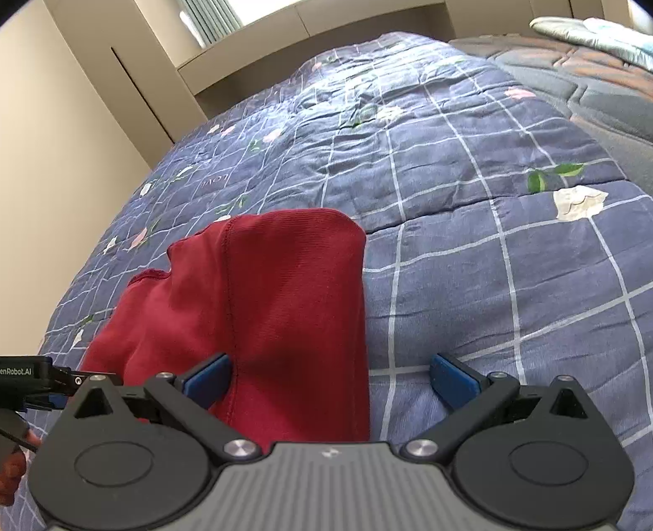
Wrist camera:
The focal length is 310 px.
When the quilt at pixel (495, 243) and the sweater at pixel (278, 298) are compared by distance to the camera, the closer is the sweater.
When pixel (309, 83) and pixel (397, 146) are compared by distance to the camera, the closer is pixel (397, 146).
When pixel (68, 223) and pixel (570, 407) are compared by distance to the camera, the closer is pixel (570, 407).
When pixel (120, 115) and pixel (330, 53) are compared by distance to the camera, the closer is pixel (330, 53).
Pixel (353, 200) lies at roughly 25.7 centimetres from the camera.
